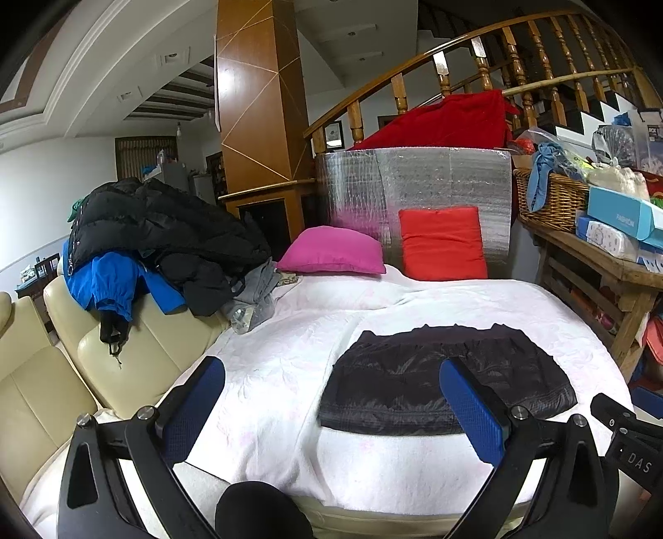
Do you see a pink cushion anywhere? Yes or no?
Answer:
Yes.
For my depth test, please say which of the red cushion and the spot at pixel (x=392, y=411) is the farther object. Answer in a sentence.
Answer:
The red cushion is the farther one.
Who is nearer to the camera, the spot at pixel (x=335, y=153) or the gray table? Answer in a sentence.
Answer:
I can't answer that: there isn't a gray table in the photo.
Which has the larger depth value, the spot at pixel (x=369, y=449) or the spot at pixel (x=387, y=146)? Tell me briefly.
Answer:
Looks like the spot at pixel (x=387, y=146).
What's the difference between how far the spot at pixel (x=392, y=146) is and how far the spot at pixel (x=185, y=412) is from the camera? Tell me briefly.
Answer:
100.3 centimeters farther.
